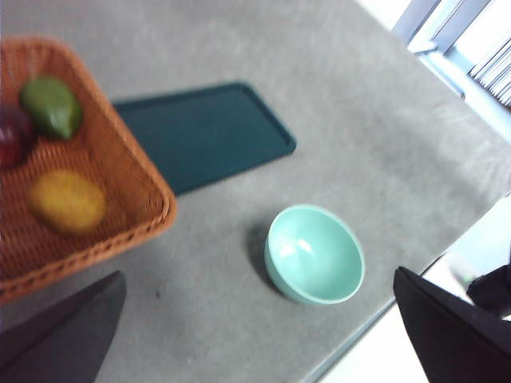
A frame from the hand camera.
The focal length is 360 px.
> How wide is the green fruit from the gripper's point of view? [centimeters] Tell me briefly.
Maybe 5.0 cm.
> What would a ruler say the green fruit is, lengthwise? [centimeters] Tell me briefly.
7.0 cm end to end.
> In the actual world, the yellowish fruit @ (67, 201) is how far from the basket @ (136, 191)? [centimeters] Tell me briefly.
Looks like 6.9 cm.
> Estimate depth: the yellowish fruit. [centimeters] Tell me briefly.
Depth: 33.3 cm.
